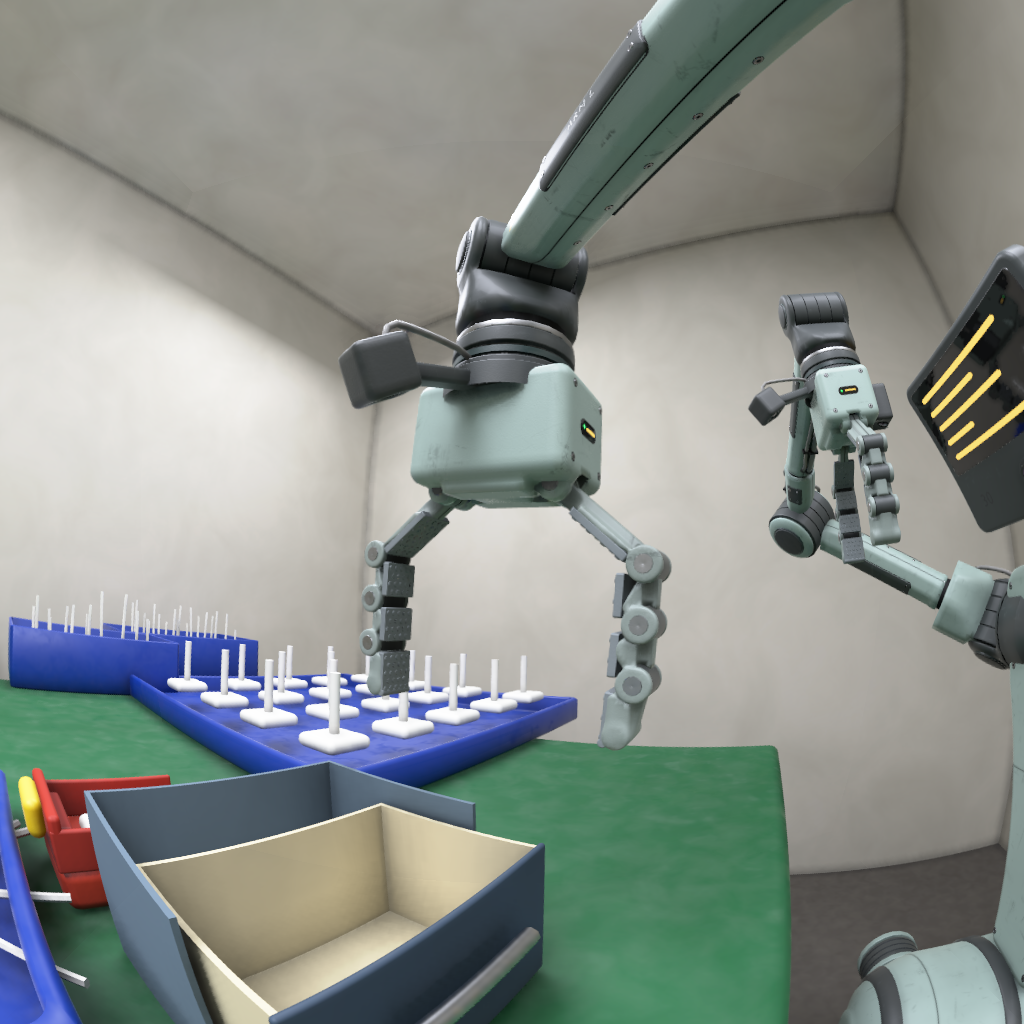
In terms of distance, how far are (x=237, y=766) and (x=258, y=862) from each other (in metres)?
0.438

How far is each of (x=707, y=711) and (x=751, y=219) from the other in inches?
80.91

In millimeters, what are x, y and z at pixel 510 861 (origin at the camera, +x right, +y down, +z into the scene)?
(-1, 190, 208)

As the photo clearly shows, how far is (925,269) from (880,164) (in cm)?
48.5

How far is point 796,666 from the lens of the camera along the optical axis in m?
1.342

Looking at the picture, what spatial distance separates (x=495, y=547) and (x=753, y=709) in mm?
1223

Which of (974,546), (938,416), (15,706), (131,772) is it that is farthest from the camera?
(974,546)

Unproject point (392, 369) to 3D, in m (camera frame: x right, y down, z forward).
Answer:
(-0.045, -0.053, 0.167)

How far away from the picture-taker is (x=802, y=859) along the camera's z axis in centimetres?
113.0

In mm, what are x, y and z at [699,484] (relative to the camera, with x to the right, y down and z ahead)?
(691, -101, 1648)

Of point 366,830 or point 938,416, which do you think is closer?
point 366,830

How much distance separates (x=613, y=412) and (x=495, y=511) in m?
0.659

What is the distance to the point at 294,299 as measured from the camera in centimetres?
209.3

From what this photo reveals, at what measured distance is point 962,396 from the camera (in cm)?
29.2

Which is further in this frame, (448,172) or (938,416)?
(448,172)

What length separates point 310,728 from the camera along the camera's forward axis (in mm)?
754

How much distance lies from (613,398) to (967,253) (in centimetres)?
158.1

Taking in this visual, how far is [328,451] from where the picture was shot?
225.7cm

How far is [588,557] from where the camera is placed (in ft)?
5.924

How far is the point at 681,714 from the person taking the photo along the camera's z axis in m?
1.500

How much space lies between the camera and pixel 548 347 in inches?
8.35

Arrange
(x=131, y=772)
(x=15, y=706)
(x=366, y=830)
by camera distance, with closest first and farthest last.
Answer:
(x=366, y=830) < (x=131, y=772) < (x=15, y=706)

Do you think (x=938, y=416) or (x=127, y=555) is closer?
(x=938, y=416)
